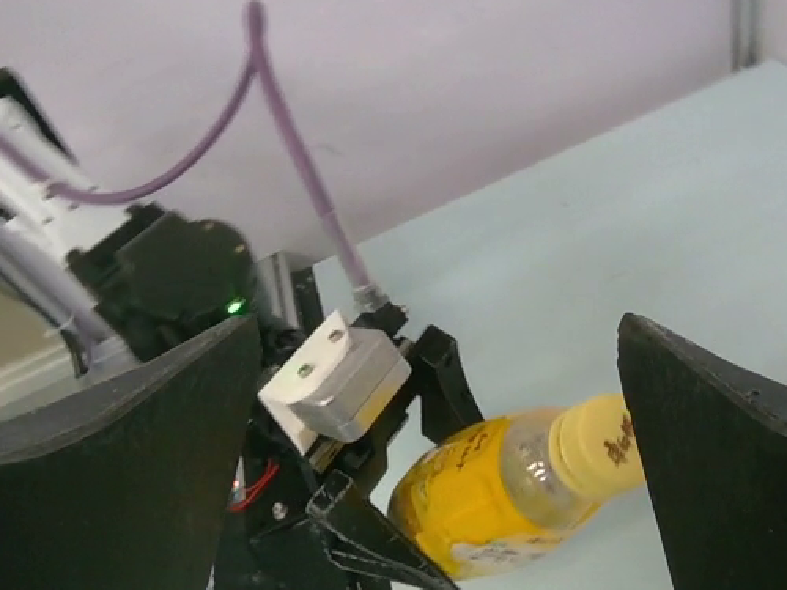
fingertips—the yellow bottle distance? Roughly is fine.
Estimated at 11 cm.

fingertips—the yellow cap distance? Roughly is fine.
Estimated at 8 cm.

